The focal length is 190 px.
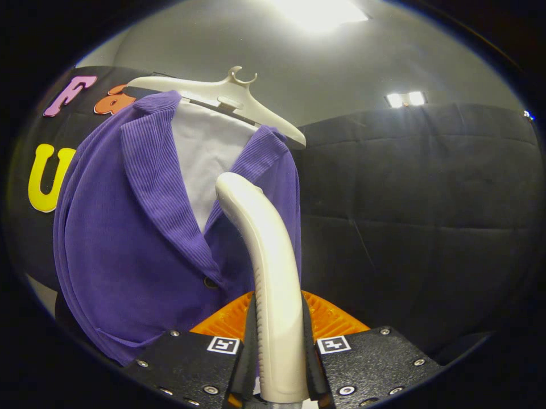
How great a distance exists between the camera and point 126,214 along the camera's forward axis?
0.514 feet

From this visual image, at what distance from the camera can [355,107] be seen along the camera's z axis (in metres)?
1.493

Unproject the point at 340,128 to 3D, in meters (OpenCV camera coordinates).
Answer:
(0.340, -0.453, 0.838)

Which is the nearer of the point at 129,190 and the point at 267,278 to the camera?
the point at 267,278

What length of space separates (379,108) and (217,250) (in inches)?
38.24

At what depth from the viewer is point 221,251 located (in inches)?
8.58

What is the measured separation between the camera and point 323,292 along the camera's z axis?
63.9 cm

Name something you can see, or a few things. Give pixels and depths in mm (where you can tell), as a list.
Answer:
- white board (205, 153): 236 mm
- white hanger (228, 96)
- garment steamer (265, 250): 118 mm
- black padded booth wall (421, 199): 477 mm
- purple corduroy jacket (137, 250): 160 mm

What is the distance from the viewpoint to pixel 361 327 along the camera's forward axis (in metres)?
0.068

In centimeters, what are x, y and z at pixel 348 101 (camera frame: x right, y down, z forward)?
(76.3, -122.0, 152.3)

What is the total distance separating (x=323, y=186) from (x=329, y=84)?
5.499ft

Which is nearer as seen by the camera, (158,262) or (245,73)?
(158,262)

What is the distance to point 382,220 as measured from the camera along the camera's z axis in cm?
56.5

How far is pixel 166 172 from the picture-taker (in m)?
0.181

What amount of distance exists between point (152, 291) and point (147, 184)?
0.139 m

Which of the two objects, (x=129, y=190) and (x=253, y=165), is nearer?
(x=129, y=190)

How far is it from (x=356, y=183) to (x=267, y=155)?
536mm

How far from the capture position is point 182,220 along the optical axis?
0.181 m
